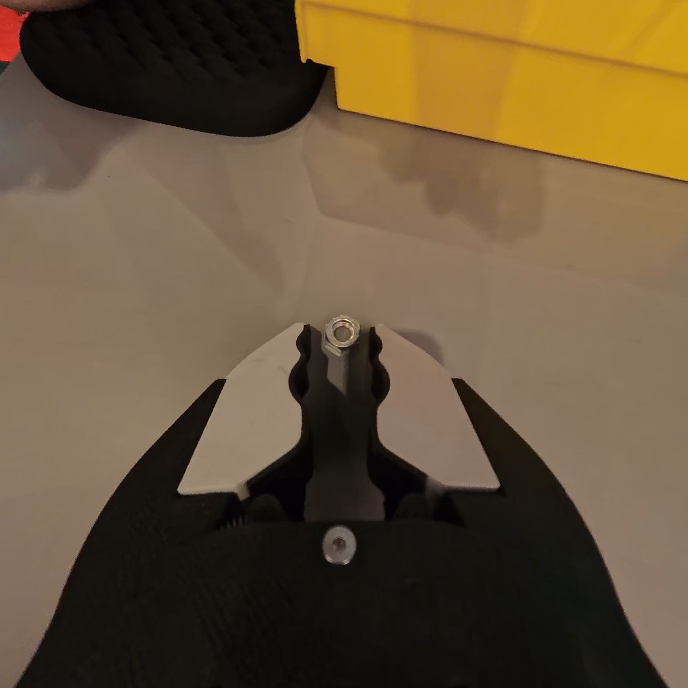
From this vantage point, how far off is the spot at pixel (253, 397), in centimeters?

Depth: 8.8 centimeters.

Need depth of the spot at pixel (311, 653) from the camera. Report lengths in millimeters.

I'd say 39 millimeters.

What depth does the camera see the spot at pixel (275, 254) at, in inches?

Around 6.3 inches.

